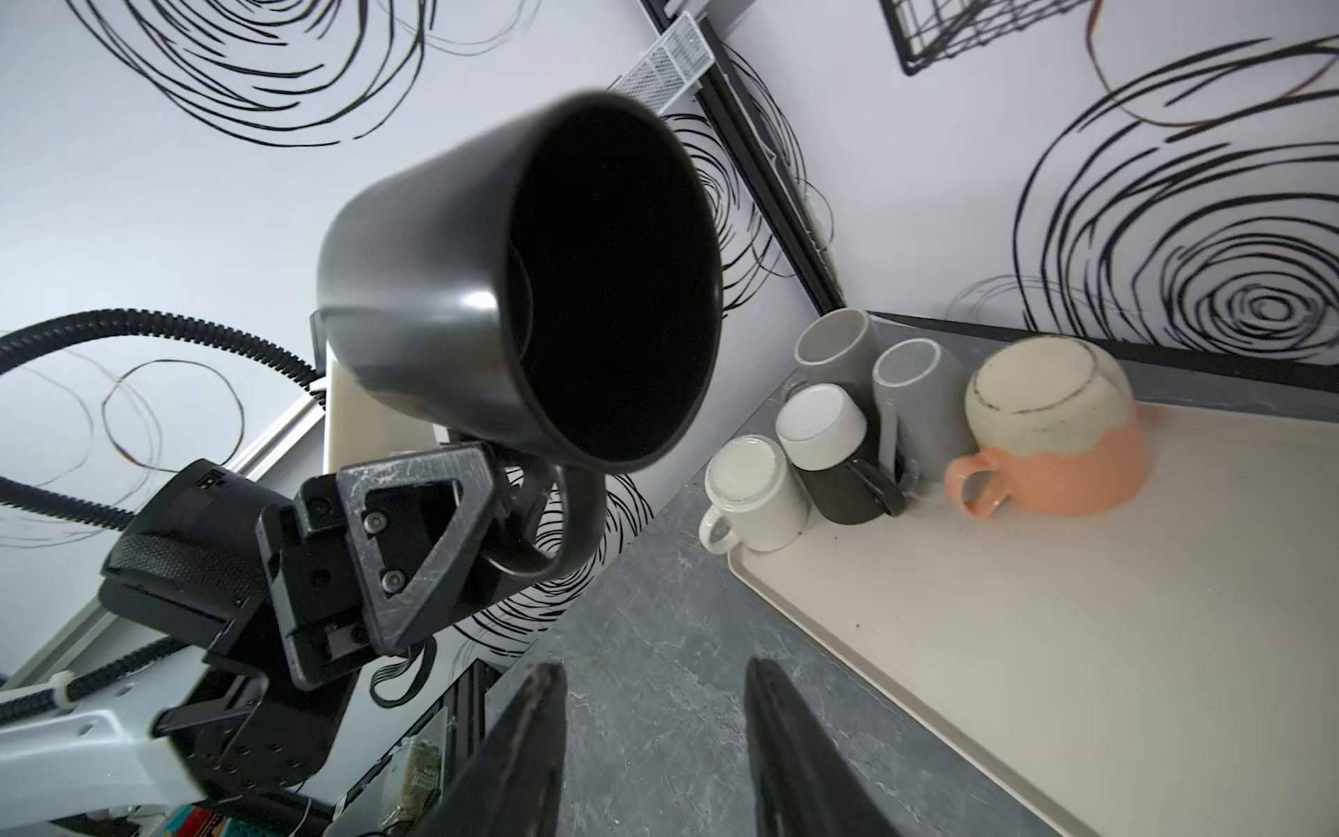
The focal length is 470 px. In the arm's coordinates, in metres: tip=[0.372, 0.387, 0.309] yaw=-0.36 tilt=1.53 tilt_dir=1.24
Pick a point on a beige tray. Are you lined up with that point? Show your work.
Beige tray: at (1113, 652)
Going straight down, the gripper lands: below the image
Gap right in the image ≈ 0.123 m
Gap up in the image ≈ 0.113 m
Image right, in the arm's axes = (cos(yaw), sin(yaw)) = (cos(-0.36), sin(-0.36)) = (0.936, -0.352)
Image up, in the arm's axes = (-sin(yaw), cos(yaw)) = (0.352, 0.936)
Move = gap right · image right + gap up · image up = 0.123 · (0.936, -0.352) + 0.113 · (0.352, 0.936) = (0.155, 0.062) m
New position = tip + move = (0.372, 0.387) + (0.155, 0.062) = (0.527, 0.449) m
Distance to move = √(0.155² + 0.062²) = 0.167 m
Lined up (within 0.02 m)? 0.167 ≥ 0.02, so no
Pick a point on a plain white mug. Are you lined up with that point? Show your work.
Plain white mug: at (755, 492)
Going straight down, the gripper lands: below the image
Gap right in the image ≈ -0.030 m
Gap up in the image ≈ 0.281 m
Image right, in the arm's axes = (cos(yaw), sin(yaw)) = (cos(-0.36), sin(-0.36)) = (0.936, -0.352)
Image up, in the arm's axes = (-sin(yaw), cos(yaw)) = (0.352, 0.936)
Move = gap right · image right + gap up · image up = -0.030 · (0.936, -0.352) + 0.281 · (0.352, 0.936) = (0.071, 0.274) m
New position = tip + move = (0.372, 0.387) + (0.071, 0.274) = (0.443, 0.661) m
Distance to move = √(0.071² + 0.274²) = 0.283 m
Lined up (within 0.02 m)? 0.283 ≥ 0.02, so no
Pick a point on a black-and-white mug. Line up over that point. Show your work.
Black-and-white mug: at (830, 440)
Going straight down, the gripper lands: below the image
Gap right in the image ≈ 0.049 m
Gap up in the image ≈ 0.276 m
Image right, in the arm's axes = (cos(yaw), sin(yaw)) = (cos(-0.36), sin(-0.36)) = (0.936, -0.352)
Image up, in the arm's axes = (-sin(yaw), cos(yaw)) = (0.352, 0.936)
Move = gap right · image right + gap up · image up = 0.049 · (0.936, -0.352) + 0.276 · (0.352, 0.936) = (0.143, 0.241) m
New position = tip + move = (0.372, 0.387) + (0.143, 0.241) = (0.515, 0.628) m
Distance to move = √(0.143² + 0.241²) = 0.280 m
Lined up before the move (within 0.02 m)? 0.280 ≥ 0.02, so no
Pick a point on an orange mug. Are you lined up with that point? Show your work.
Orange mug: at (1053, 420)
Going straight down, the gripper lands: below the image
Gap right in the image ≈ 0.169 m
Gap up in the image ≈ 0.192 m
Image right, in the arm's axes = (cos(yaw), sin(yaw)) = (cos(-0.36), sin(-0.36)) = (0.936, -0.352)
Image up, in the arm's axes = (-sin(yaw), cos(yaw)) = (0.352, 0.936)
Move = gap right · image right + gap up · image up = 0.169 · (0.936, -0.352) + 0.192 · (0.352, 0.936) = (0.226, 0.120) m
New position = tip + move = (0.372, 0.387) + (0.226, 0.120) = (0.598, 0.507) m
Distance to move = √(0.226² + 0.120²) = 0.256 m
Lined up (within 0.02 m)? 0.256 ≥ 0.02, so no
